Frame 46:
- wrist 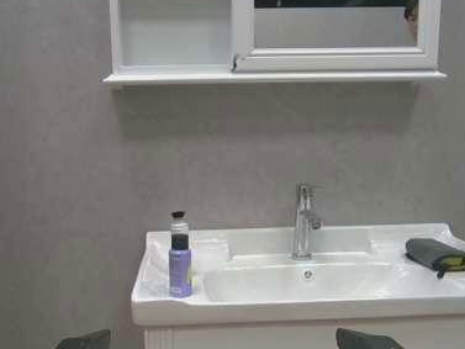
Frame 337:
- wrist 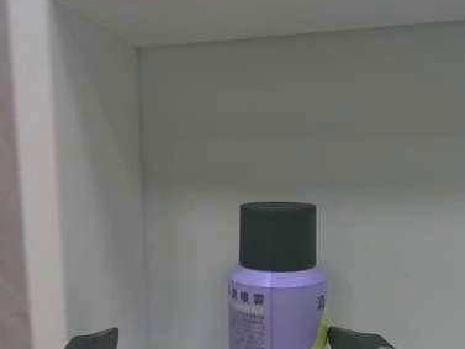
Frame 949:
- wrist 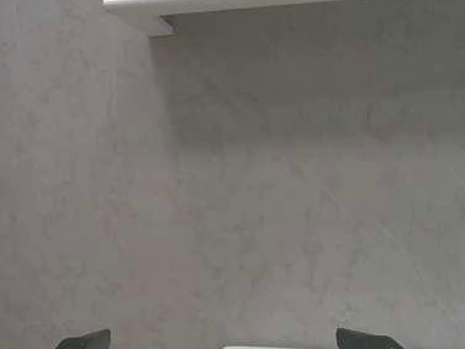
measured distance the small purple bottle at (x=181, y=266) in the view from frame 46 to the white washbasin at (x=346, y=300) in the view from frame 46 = 12.0 inches
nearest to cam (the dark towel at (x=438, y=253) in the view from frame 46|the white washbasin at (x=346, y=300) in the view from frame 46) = The white washbasin
